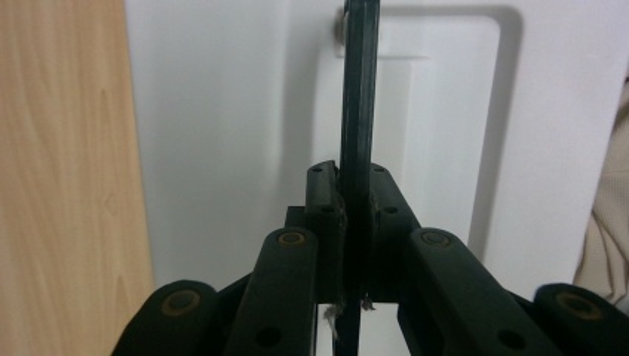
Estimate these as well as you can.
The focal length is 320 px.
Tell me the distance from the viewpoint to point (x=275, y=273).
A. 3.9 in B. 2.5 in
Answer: B
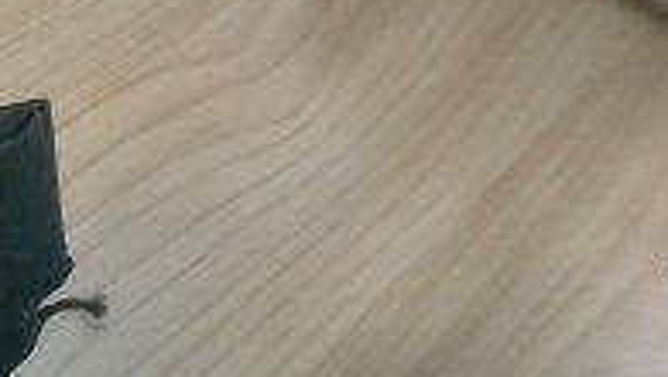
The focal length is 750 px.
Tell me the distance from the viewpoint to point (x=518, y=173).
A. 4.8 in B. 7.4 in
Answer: B
